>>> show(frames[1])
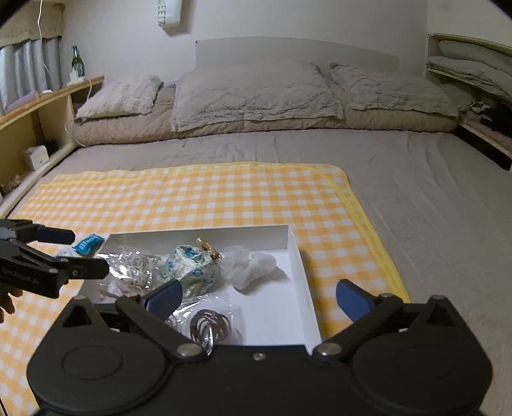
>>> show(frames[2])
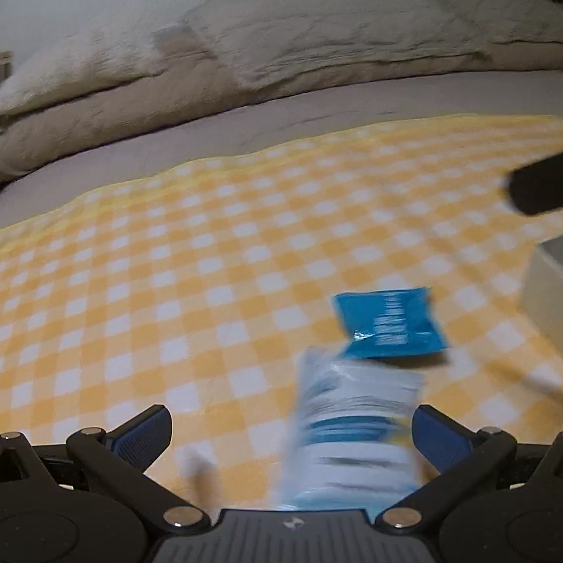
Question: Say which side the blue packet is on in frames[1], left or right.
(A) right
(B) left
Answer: (B)

